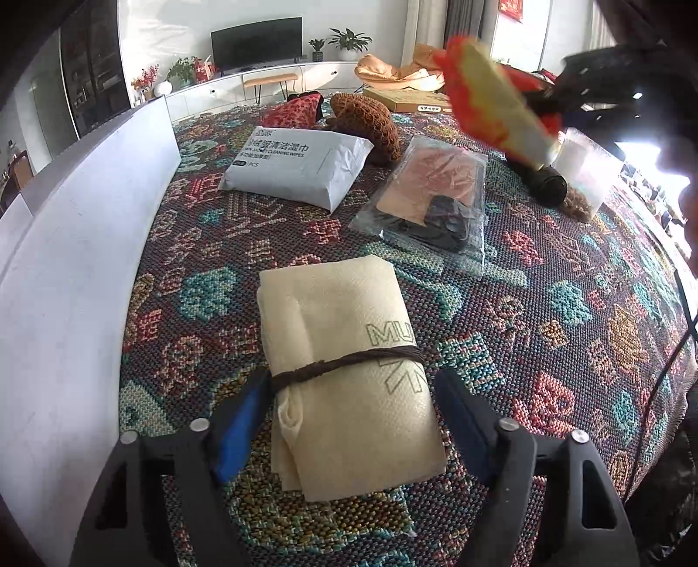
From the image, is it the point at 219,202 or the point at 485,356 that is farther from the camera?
the point at 219,202

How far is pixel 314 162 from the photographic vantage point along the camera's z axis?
0.650 feet

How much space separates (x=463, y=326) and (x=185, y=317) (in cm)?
17.2

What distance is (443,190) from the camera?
21.6 cm

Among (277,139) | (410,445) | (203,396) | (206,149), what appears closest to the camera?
(410,445)

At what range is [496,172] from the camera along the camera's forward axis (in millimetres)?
278

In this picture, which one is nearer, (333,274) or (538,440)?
(538,440)

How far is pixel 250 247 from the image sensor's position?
0.181m

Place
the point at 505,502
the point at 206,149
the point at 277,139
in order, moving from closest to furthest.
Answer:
the point at 505,502 < the point at 277,139 < the point at 206,149

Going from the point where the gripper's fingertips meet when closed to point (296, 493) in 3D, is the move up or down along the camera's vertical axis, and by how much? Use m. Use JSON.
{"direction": "down", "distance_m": 0.054}

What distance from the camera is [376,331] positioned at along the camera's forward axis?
0.107 m

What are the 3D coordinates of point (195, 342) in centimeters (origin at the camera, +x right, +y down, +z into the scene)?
(-9.3, 2.5, 13.8)

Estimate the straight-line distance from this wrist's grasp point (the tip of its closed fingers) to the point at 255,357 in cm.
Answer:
5.3

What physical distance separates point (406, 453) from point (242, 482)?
8.0 cm

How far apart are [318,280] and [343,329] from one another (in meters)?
0.027

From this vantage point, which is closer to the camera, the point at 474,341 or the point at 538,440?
the point at 538,440

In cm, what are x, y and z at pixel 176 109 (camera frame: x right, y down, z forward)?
(-173.6, -188.0, 171.5)

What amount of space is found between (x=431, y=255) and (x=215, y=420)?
16.6cm

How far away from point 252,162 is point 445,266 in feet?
0.600

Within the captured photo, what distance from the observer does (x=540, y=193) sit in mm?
240

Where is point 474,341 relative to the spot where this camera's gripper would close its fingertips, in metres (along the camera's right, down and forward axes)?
(0.072, -0.010, 0.016)

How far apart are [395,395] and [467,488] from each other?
7.1 centimetres

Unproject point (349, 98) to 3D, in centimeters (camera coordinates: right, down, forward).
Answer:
(-0.4, -22.9, 24.3)

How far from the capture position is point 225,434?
2.62 inches

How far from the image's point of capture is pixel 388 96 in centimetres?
39.4

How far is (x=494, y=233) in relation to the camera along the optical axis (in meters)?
0.207

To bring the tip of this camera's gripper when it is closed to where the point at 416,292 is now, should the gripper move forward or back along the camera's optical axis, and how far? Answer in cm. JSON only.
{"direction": "forward", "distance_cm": 3.5}
